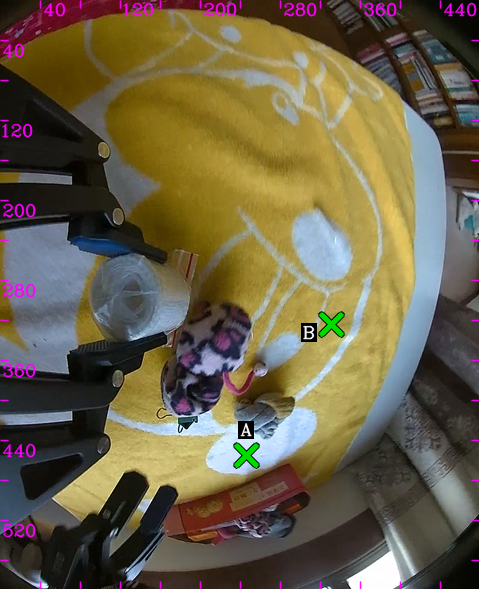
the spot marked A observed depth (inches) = 9
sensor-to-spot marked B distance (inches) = 8
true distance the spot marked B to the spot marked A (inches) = 8
